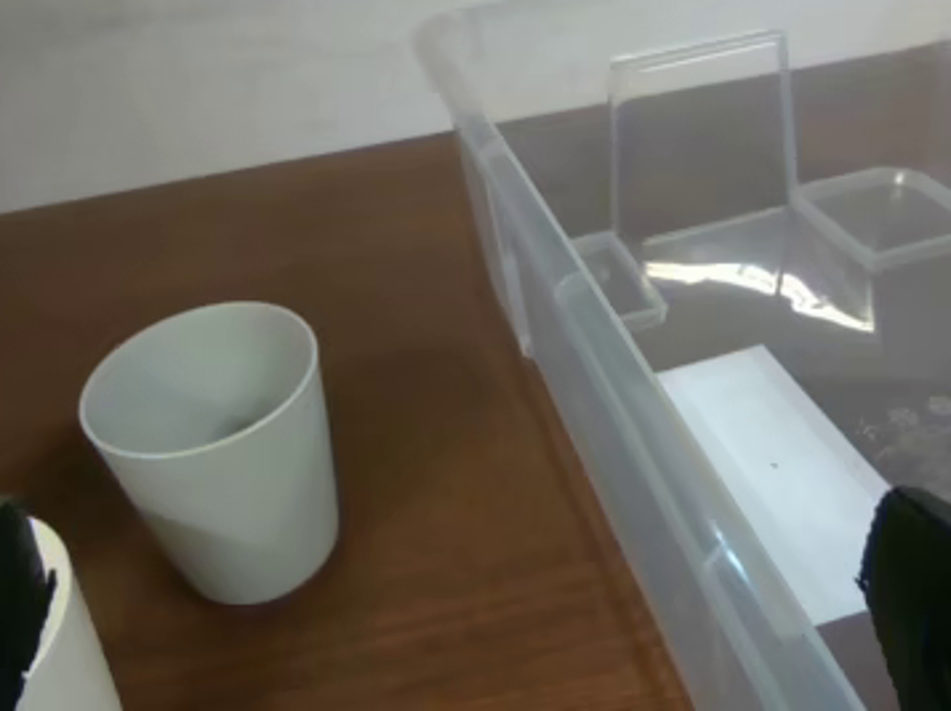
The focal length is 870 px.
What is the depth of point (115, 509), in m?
0.351
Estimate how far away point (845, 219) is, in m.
0.450
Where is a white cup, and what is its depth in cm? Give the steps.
Position in the image: (203, 395)
Endpoints: (159, 322), (321, 566)
Span in pixels = sqrt((321 - 159)^2 + (566 - 322)^2) = 293 px
True span ≈ 10.3 cm
Distance from the camera = focal length * true span / span in pixels = 870 * 10.3 / 293 = 30.6 cm
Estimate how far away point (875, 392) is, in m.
0.341
